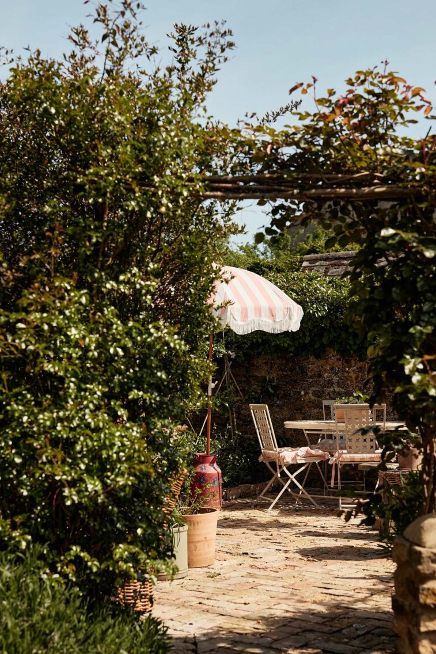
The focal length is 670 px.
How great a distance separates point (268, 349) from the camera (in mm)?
10858

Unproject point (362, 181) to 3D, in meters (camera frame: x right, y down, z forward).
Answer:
(0.71, -0.72, 3.33)

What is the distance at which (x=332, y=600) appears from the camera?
4.75 meters

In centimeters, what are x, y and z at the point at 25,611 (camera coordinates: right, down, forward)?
(-80, 117, 277)

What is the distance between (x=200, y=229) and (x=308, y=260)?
1024 cm

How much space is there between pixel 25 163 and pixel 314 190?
1.47m

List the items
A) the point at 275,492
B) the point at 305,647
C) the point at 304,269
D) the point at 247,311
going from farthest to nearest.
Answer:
1. the point at 304,269
2. the point at 275,492
3. the point at 247,311
4. the point at 305,647

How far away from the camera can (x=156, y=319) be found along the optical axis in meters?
3.70

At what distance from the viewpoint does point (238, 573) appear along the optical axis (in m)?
5.57

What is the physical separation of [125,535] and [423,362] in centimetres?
166

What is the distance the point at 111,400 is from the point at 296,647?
1868mm

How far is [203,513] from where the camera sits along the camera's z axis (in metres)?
5.77

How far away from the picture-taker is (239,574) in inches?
217

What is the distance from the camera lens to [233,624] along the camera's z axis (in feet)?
13.8

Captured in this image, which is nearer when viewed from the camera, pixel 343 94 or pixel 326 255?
pixel 343 94

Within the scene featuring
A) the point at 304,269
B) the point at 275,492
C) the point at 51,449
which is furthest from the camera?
the point at 304,269

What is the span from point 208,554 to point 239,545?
1.02 meters

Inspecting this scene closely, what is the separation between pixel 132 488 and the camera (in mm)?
3421

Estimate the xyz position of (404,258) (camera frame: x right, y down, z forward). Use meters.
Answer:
(0.88, -0.32, 3.19)

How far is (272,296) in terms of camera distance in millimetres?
8402

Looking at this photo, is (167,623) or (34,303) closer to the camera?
(34,303)

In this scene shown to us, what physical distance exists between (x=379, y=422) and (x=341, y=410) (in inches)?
46.3

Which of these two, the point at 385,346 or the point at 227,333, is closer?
the point at 385,346
